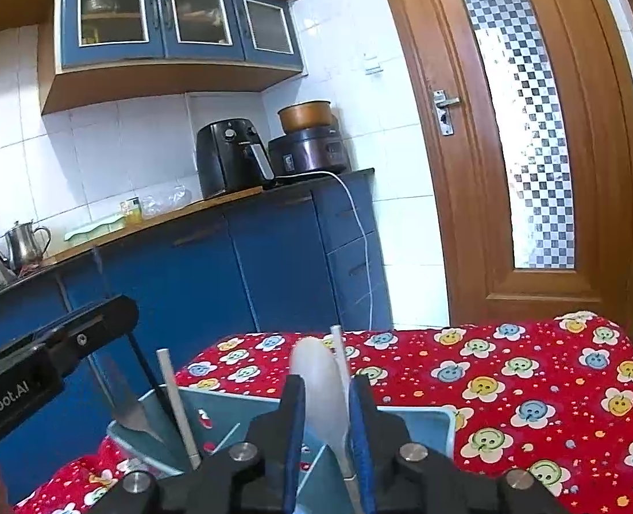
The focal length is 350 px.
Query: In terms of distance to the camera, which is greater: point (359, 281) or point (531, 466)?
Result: Point (359, 281).
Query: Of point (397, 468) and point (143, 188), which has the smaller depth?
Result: Point (397, 468).
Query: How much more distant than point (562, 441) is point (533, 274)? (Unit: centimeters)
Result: Approximately 97.6 cm.
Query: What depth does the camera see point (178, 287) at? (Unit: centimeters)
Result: Approximately 79.8 cm.
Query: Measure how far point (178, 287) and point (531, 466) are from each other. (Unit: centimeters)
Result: Approximately 78.7 cm.
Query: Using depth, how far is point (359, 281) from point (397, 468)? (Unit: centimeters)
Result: Approximately 136.2 cm.
